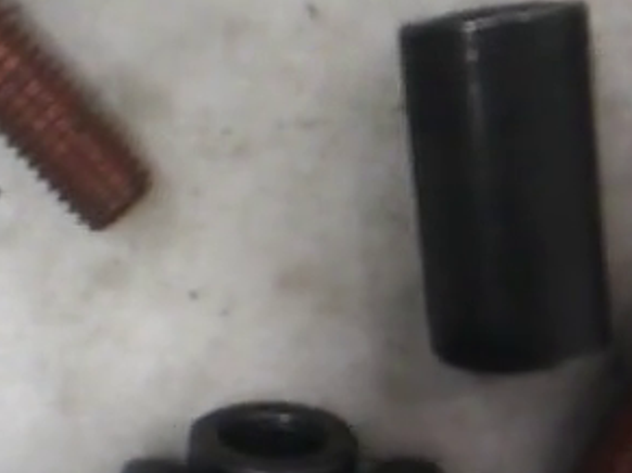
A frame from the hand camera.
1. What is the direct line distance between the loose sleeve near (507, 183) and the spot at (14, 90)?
around 4.7 cm
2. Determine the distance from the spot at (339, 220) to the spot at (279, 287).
around 1.0 cm
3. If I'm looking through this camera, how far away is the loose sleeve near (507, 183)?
around 9.8 cm
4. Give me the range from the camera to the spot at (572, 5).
around 9.7 cm
